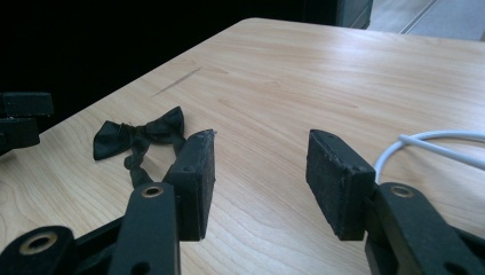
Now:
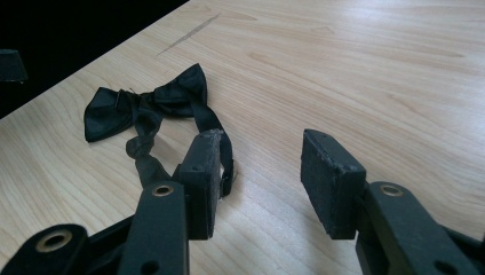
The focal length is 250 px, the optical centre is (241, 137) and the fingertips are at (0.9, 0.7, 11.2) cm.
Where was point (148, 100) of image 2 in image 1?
[141, 131]
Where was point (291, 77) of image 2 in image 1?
[244, 117]
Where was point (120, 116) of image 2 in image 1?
[120, 142]
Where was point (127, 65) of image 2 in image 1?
[127, 104]
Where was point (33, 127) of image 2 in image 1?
[51, 149]
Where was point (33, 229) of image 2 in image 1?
[52, 219]
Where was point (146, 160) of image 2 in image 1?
[137, 170]
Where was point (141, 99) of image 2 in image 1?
[136, 130]
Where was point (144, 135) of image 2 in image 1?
[137, 154]
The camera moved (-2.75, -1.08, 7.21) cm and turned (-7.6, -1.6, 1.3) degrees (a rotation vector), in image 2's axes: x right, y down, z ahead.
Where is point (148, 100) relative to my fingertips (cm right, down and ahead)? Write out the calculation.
Same point in image 1: (141, 131)
Lens distortion: small
Without the rotation = (141, 131) rotated by (7.6, 1.6, -1.3) degrees = (147, 100)
Shift in x = 147 - 148 = -1 px, too small to triangulate
Depth ≈ 18.0 cm
Right of the camera = (x - centre x) · depth / focal length = (148 - 241) · 18.0 / 250 = -6.7 cm
Down from the camera = (y - centre y) · depth / focal length = (100 - 137) · 18.0 / 250 = -2.7 cm
Offset = (right, down, depth) - fingertips = (-6.7, -2.7, 18.0) - (0.9, 0.7, 11.2) = (-7.6, -3.4, 6.8) cm
Between the fingers? no
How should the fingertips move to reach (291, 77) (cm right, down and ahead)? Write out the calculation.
Same point in image 1: (244, 117)
Lens distortion: small
Without the rotation = (244, 117) rotated by (7.6, 1.6, -1.3) degrees = (250, 83)
Shift in x = 250 - 291 = -41 px
Pixels from centre = 250 - 241 = 9 px
Depth = (focal length · move right - pixels from centre · move ahead) / shift = (250 · (-2.75) - 9 · 7.21) / (-41) = (-687.5 - 64.89) / (-41) = -752.39 / (-41) = 18.4 cm
Right of the camera = (x - centre x) · depth / focal length = (291 - 241) · 18.4 / 250 = 3.7 cm
Down from the camera = (y - centre y) · depth / focal length = (77 - 137) · 18.4 / 250 = -4.4 cm
Offset = (right, down, depth) - fingertips = (3.7, -4.4, 18.4) - (0.9, 0.7, 11.2) = (2.8, -5.1, 7.2) cm
Between the fingers? no
